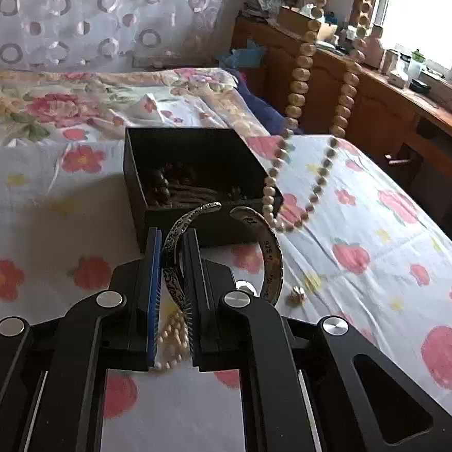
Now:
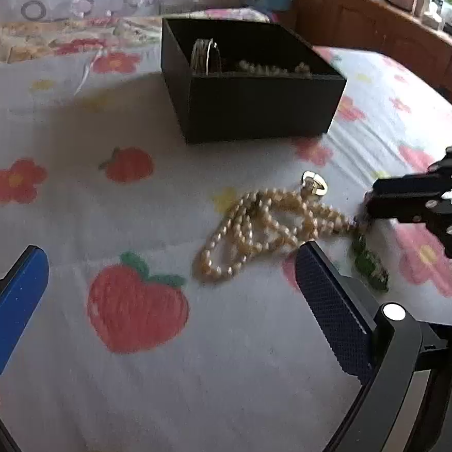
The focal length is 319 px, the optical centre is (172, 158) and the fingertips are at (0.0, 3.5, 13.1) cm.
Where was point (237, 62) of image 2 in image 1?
[189, 168]
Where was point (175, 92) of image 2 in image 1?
[133, 202]
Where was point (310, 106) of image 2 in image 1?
[244, 225]
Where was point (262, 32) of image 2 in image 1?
[216, 139]
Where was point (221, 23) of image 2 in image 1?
[177, 133]
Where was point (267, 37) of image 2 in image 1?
[219, 145]
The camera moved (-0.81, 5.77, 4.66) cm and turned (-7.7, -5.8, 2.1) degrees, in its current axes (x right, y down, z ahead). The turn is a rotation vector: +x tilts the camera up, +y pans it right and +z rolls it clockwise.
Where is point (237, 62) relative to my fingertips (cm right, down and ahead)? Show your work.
In image 1: (189, 168)
Lens distortion: too large to triangulate
Depth ~ 31.7 cm
Right of the camera ~ 6.7 cm
Down from the camera ~ -10.1 cm
From the fingertips = (right, down, depth) - fingertips = (6.7, -10.1, 31.7) - (0.0, 3.5, 13.1) = (6.7, -13.6, 18.6) cm
Between the fingers? no
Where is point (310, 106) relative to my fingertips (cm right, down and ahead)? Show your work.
In image 1: (244, 225)
Lens distortion: too large to triangulate
Depth ~ 22.7 cm
Right of the camera ~ 10.7 cm
Down from the camera ~ -4.0 cm
From the fingertips = (right, down, depth) - fingertips = (10.7, -4.0, 22.7) - (0.0, 3.5, 13.1) = (10.7, -7.5, 9.6) cm
Between the fingers? no
